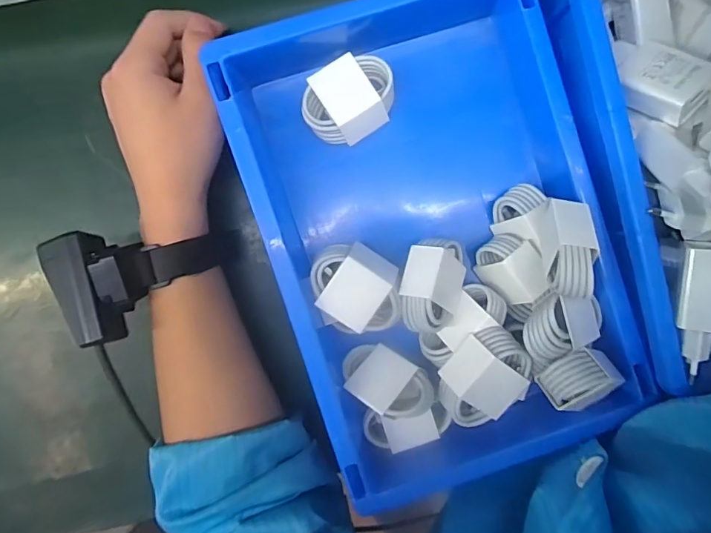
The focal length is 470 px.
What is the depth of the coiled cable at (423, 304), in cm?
32.0
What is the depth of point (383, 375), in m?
0.308
